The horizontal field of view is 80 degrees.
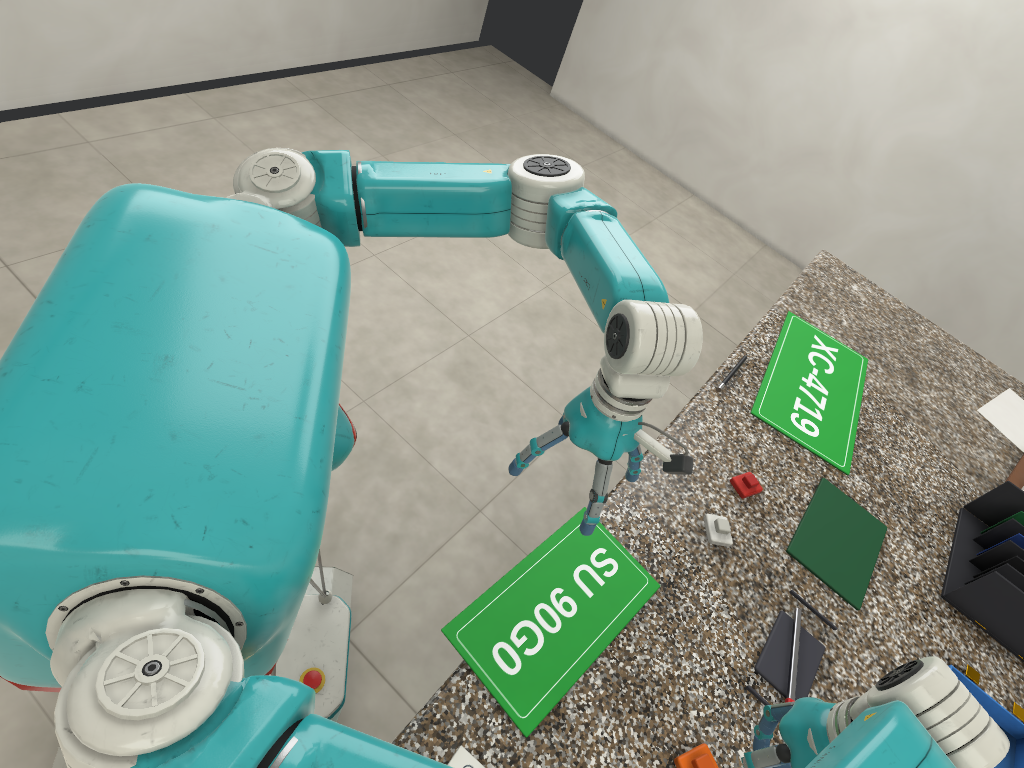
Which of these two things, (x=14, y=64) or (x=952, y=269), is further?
(x=952, y=269)

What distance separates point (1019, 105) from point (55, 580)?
134.30 inches

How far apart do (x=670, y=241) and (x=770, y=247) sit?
2.276 ft

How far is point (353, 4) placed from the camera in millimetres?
3059

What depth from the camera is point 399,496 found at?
1.718m

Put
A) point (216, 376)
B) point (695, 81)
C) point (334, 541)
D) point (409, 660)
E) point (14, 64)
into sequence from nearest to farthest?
point (216, 376) → point (409, 660) → point (334, 541) → point (14, 64) → point (695, 81)

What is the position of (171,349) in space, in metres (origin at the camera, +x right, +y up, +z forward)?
(-0.269, 0.027, 0.480)

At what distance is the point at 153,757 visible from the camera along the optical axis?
13.01 inches

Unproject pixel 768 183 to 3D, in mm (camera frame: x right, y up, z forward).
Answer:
(1359, 1062, 3219)

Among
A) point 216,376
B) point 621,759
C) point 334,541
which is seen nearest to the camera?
point 216,376

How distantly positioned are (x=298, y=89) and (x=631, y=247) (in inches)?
112.63

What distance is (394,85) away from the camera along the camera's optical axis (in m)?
3.234

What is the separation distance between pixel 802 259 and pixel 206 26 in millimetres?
3074

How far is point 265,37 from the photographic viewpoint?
2.813 meters

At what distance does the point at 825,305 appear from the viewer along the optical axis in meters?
1.588

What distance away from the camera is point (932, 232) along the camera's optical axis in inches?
113.19

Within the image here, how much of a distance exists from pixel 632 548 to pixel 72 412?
2.442 feet

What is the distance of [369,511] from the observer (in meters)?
1.662

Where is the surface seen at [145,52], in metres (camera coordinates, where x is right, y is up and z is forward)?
(-1.482, 1.340, 2.458)

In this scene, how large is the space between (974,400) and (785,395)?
62.0 centimetres

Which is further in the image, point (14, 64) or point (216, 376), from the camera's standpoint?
point (14, 64)

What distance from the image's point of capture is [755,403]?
1.235 metres
